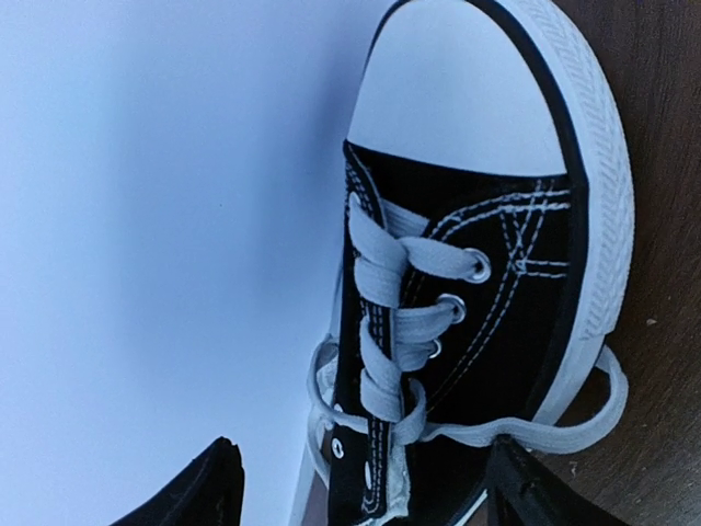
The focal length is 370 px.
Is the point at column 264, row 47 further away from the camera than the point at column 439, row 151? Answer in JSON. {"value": true}
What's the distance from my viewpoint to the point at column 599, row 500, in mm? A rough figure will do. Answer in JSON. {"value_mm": 86}
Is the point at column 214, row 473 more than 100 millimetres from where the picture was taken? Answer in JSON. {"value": false}
